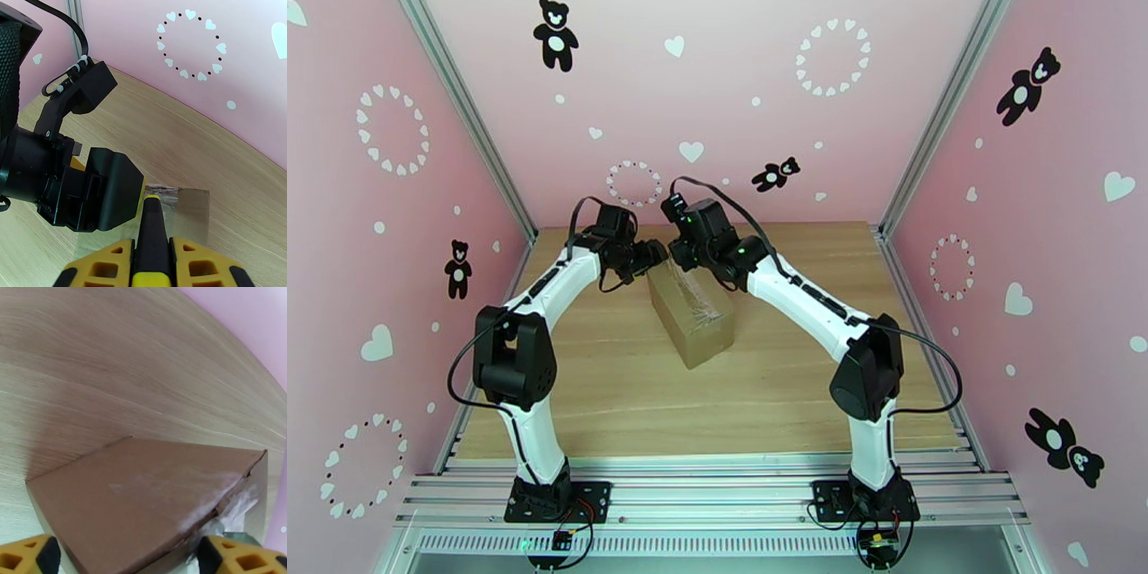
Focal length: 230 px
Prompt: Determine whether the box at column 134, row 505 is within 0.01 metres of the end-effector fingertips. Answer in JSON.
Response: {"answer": false}

